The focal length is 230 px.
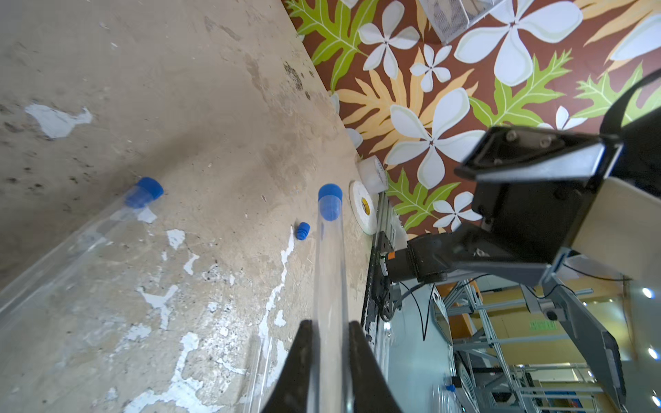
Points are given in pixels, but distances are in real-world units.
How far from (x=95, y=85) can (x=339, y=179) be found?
1.252ft

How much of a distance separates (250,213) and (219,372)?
0.136 m

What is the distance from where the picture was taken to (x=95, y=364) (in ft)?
0.419

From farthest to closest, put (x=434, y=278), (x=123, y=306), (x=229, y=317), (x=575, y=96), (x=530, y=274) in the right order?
1. (x=575, y=96)
2. (x=434, y=278)
3. (x=229, y=317)
4. (x=530, y=274)
5. (x=123, y=306)

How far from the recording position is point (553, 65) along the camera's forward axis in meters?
0.513

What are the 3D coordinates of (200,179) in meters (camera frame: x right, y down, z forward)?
(-0.121, -0.022, 0.218)

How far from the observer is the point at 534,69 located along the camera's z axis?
0.524 meters

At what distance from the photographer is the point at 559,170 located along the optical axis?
0.457 feet

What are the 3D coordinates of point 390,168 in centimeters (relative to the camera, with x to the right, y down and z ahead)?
(19.4, -10.6, 73.2)

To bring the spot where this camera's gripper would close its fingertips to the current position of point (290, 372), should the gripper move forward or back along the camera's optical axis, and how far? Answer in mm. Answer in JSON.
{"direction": "back", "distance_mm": 29}

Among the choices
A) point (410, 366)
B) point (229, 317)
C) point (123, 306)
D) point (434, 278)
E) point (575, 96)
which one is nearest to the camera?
point (123, 306)

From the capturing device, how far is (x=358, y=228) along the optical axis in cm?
50.0

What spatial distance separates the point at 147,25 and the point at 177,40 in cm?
2.9

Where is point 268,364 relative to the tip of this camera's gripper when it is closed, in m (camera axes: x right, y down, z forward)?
(-0.057, 0.090, 0.120)

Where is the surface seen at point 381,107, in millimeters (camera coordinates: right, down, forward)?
(150, -257, 657)

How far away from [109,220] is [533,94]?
0.781 metres

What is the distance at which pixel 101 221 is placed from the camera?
0.148 meters

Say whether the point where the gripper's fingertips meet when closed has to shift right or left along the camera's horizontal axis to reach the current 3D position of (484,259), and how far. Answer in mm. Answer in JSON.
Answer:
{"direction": "right", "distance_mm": 111}

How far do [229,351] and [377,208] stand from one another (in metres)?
0.526

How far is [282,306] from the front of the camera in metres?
0.253

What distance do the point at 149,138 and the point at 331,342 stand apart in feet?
0.688

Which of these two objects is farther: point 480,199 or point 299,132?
point 299,132

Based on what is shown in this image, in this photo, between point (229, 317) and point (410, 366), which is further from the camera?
point (410, 366)

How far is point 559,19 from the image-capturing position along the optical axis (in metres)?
0.479

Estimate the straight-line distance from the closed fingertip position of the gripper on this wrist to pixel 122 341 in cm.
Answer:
13.5

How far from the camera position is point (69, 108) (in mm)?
153

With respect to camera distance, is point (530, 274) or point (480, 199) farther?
point (480, 199)
